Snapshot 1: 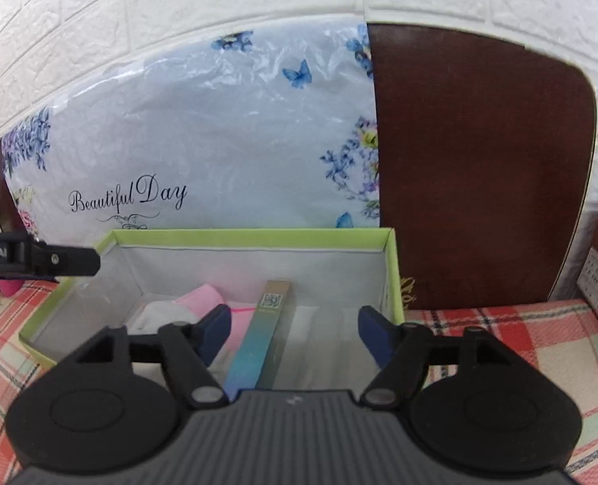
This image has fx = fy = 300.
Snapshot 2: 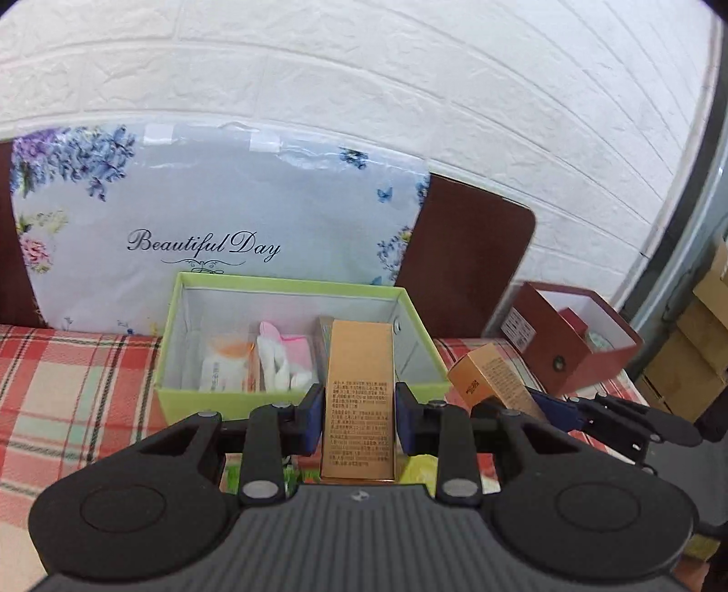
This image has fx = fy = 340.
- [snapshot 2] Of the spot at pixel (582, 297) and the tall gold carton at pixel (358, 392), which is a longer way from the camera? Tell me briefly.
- The spot at pixel (582, 297) is the more distant one.
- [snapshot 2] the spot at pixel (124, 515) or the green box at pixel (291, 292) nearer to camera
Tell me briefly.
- The spot at pixel (124, 515), I think.
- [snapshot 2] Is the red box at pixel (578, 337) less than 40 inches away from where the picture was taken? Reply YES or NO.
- YES
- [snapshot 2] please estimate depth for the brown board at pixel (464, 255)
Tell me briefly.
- About 18 inches from the camera.
